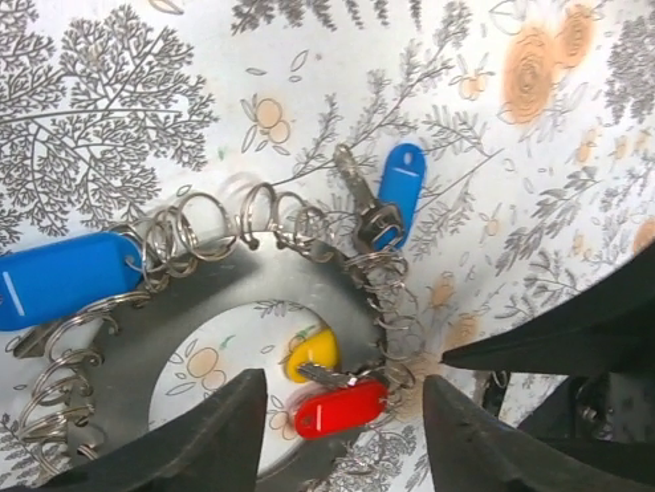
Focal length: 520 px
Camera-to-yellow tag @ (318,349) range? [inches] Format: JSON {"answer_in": 9.0}
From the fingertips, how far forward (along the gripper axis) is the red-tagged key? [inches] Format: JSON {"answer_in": 1.5}
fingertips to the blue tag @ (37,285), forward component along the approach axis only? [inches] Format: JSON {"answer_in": 0.8}
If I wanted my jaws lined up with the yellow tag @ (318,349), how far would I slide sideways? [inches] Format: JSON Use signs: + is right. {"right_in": -0.5}
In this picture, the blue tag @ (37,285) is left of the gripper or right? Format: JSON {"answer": "left"}
